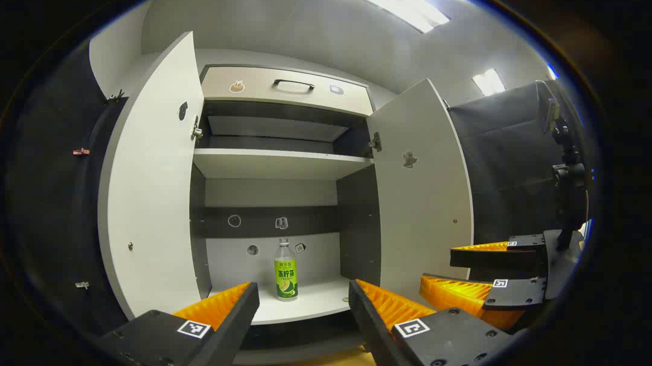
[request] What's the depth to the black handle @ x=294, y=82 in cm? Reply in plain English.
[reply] 49.6cm or so.
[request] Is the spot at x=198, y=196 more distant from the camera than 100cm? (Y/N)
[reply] N.
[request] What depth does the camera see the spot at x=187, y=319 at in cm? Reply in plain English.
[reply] It's about 6.4cm away.
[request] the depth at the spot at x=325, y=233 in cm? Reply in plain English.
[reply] Estimated at 71.2cm.
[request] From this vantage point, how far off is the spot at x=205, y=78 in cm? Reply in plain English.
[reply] The spot at x=205, y=78 sits about 38.7cm away.
